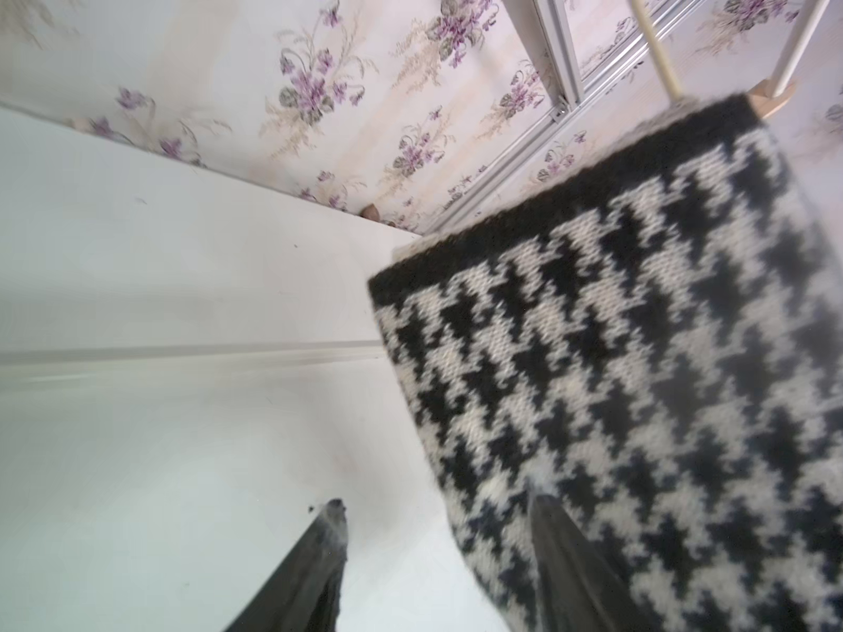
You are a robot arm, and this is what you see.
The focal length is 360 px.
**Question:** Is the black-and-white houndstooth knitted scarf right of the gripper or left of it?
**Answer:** From what I can see, right.

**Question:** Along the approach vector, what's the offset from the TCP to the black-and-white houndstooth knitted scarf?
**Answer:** Around 6.5 centimetres to go.

